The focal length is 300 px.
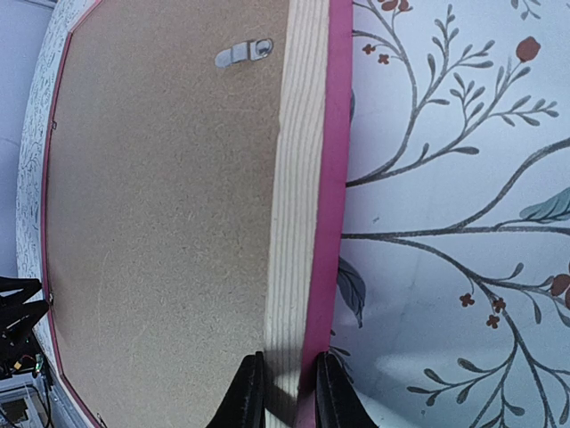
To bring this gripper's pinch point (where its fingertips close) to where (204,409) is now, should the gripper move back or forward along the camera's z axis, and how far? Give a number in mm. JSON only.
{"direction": "forward", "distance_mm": 31}

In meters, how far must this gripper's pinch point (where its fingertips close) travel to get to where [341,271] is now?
0.037

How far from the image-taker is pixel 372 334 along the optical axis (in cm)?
8.9

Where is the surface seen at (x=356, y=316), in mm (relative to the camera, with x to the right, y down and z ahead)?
(23, 33, 92)

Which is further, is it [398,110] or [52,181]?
[52,181]

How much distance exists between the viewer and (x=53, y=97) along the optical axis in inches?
10.28

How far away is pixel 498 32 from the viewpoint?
65mm

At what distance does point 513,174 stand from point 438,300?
0.137 ft

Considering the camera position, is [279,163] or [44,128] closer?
[279,163]

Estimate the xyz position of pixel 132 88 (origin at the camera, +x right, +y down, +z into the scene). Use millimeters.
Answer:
(-91, -73, 153)

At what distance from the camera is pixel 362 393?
9.0cm

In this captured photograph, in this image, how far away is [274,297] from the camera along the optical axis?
87mm

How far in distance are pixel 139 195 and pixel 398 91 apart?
0.129 metres

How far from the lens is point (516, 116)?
6.5 cm

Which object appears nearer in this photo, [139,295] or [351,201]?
[351,201]

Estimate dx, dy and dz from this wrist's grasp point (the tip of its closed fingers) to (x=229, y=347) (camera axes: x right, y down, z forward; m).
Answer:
(-0.024, 0.002, 0.019)

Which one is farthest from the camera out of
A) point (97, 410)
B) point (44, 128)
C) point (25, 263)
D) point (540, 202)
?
point (25, 263)

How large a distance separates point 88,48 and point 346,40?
0.820ft

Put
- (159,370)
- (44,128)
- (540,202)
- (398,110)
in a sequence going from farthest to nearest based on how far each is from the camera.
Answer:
(44,128)
(159,370)
(398,110)
(540,202)

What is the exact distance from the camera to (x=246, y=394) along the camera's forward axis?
0.070 metres

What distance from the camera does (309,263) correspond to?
0.271ft

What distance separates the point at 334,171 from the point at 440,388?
7.6 cm

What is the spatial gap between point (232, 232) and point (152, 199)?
0.054 metres

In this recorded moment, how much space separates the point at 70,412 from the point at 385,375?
514 millimetres

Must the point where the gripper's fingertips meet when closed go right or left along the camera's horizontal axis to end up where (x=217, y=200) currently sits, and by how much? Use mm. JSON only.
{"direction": "left", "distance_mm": 28}

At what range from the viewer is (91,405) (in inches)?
8.84

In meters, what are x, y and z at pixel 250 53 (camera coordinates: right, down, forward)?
(-0.014, -0.062, 0.107)
